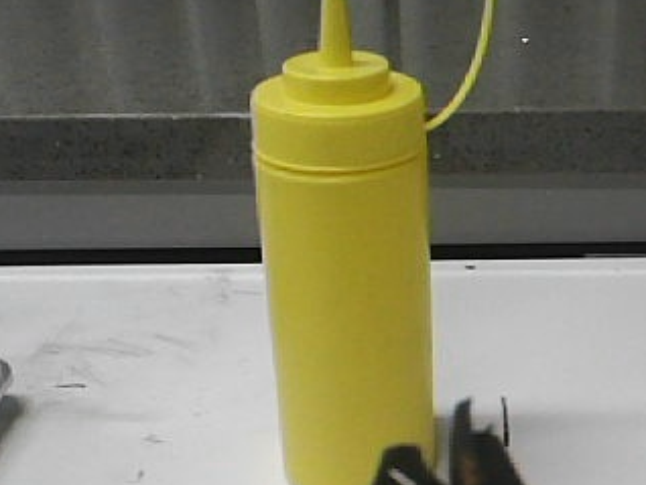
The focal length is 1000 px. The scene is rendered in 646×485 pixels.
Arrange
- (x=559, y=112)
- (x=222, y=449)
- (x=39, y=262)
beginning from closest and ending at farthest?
(x=222, y=449), (x=559, y=112), (x=39, y=262)

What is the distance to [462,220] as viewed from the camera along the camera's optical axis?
590 millimetres

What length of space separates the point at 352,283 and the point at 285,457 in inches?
3.59

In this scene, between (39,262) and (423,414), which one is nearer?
(423,414)

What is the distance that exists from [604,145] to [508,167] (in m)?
0.054

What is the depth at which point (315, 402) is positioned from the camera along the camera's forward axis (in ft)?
1.250

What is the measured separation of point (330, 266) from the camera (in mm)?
354

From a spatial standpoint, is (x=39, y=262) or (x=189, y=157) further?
(x=39, y=262)

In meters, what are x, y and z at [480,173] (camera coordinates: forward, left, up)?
(0.562, -0.089, 0.039)

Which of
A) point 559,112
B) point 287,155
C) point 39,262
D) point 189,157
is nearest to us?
point 287,155

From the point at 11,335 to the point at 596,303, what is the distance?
1.023 ft

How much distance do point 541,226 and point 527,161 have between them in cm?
5.0

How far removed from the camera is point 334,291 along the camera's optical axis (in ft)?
1.176

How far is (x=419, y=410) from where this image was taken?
1.286 feet

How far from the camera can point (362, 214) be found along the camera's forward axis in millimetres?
346

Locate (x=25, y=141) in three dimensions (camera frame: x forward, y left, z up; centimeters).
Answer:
(58.3, 16.5, 5.7)

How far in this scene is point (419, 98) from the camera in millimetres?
347

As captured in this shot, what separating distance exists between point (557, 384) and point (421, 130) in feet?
0.575

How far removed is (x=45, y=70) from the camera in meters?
0.672

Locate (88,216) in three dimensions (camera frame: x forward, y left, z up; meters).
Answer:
(0.614, 0.138, 0.016)

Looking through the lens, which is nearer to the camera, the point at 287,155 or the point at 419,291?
the point at 287,155

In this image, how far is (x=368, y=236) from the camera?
351 mm

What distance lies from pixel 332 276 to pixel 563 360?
0.587ft
